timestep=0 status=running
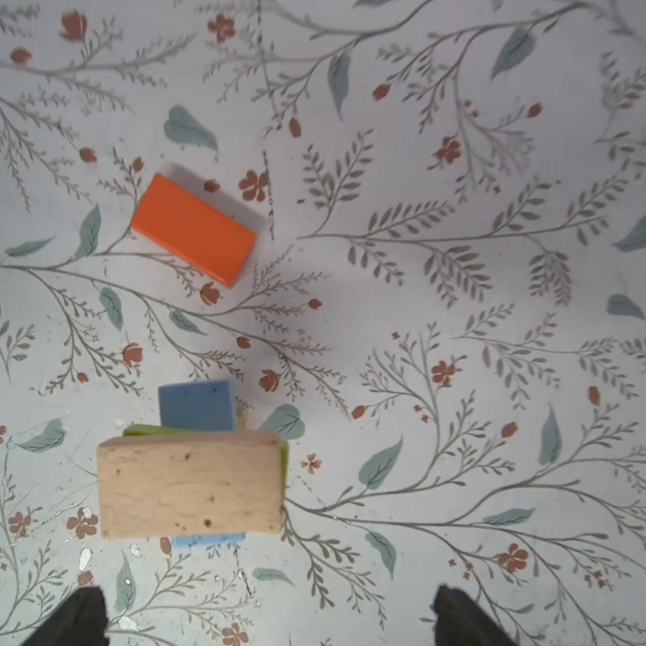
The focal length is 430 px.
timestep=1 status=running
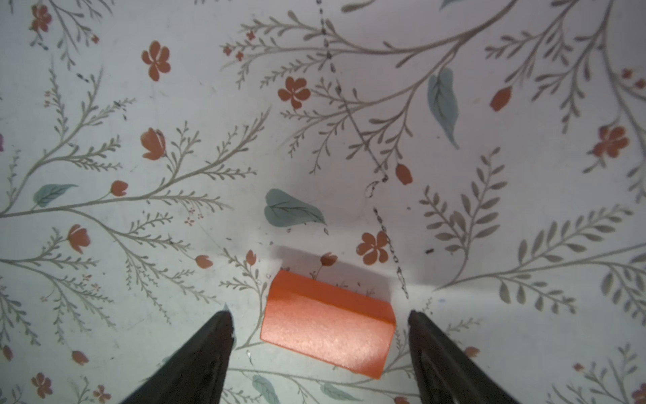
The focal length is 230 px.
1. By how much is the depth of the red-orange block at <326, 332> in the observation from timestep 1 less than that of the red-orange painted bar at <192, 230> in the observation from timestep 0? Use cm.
11.8cm
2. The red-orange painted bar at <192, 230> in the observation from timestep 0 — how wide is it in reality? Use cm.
2.9cm
